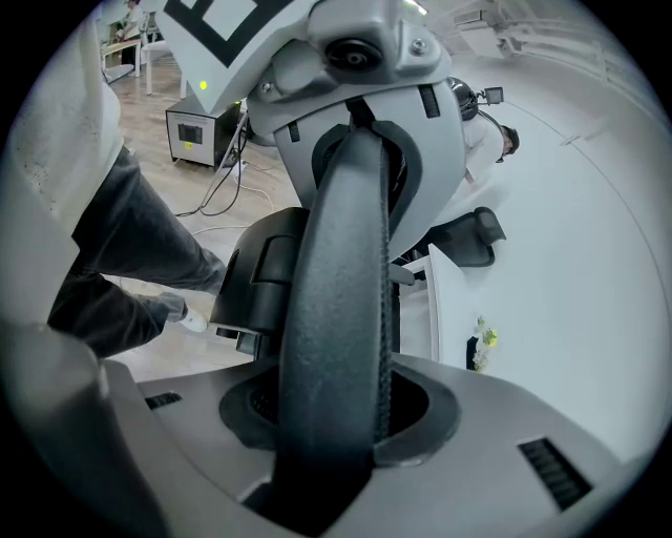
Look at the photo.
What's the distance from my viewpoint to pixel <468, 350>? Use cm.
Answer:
81.7 cm.
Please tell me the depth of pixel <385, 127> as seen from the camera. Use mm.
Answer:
64 mm.
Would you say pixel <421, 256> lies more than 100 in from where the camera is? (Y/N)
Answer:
N.
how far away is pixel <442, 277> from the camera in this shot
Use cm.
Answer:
84.9 cm.
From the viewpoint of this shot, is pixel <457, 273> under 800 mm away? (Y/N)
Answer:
N.
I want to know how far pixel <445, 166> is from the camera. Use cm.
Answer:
6.6 cm.
